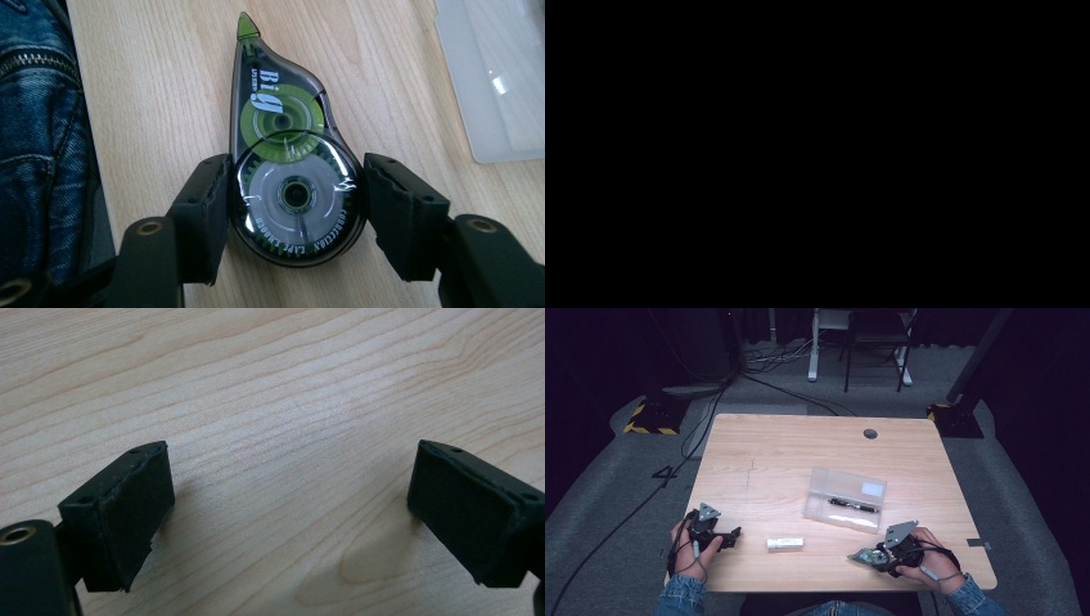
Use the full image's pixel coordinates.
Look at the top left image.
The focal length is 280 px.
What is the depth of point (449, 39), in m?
0.13
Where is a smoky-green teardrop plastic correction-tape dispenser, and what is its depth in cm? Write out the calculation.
Location: (289, 173)
Opposite edges: (231, 139), (342, 139)
Apparent size = 342 - 231 = 111 px
Real size: about 3.6 cm
Distance = focal length * real size / apparent size = 280 * 3.6 / 111 = 9.1 cm
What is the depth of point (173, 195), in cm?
11.4
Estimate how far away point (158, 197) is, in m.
0.11
